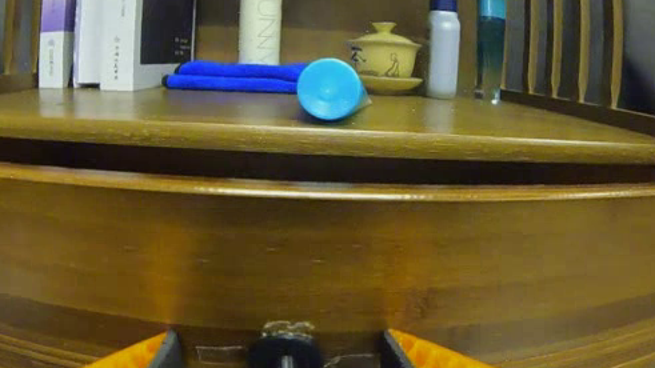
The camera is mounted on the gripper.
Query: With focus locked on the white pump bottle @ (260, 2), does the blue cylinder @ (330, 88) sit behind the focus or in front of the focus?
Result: in front of the focus
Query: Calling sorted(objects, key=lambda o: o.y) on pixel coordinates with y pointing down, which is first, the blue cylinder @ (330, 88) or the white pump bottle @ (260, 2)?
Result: the white pump bottle
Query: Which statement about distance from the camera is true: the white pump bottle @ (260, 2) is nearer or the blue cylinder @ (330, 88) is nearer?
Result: the blue cylinder is nearer
